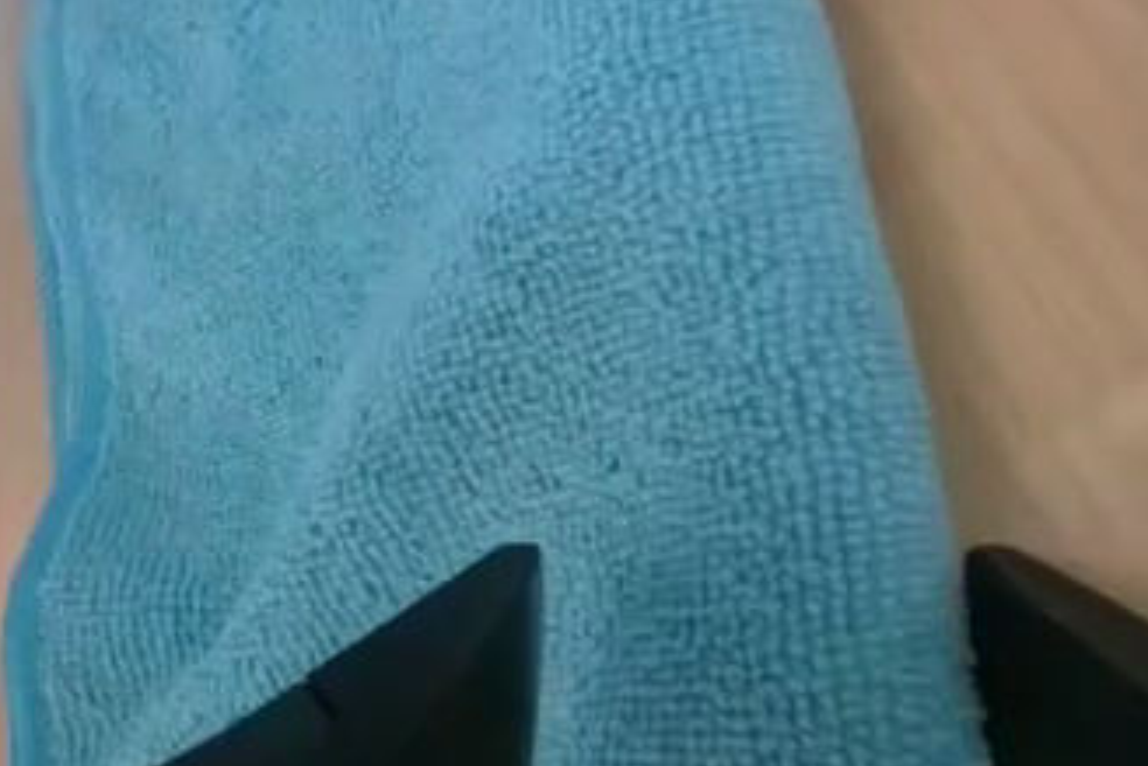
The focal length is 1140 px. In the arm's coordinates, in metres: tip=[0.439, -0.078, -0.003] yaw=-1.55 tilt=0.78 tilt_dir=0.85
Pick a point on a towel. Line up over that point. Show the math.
Towel: pixel (467, 278)
Where the gripper would land: (765, 607)
Gap right in the picture ~ -0.034 m
Gap up in the picture ~ 0.037 m
Picture right, in the arm's axes = (cos(yaw), sin(yaw)) = (cos(-1.55), sin(-1.55)) = (0.021, -1.000)
Picture up, in the arm's axes = (-sin(yaw), cos(yaw)) = (1.000, 0.021)
Move = gap right * picture right + gap up * picture up = -0.034 * (0.021, -1.000) + 0.037 * (1.000, 0.021) = (0.036, 0.035) m
Target = tip + move = (0.439, -0.078) + (0.036, 0.035) = (0.475, -0.043) m
Length of the move = sqrt(0.036**2 + 0.035**2) = 0.050 m
Lined up before moving (within 0.02 m)? 0.050 >= 0.02, so no
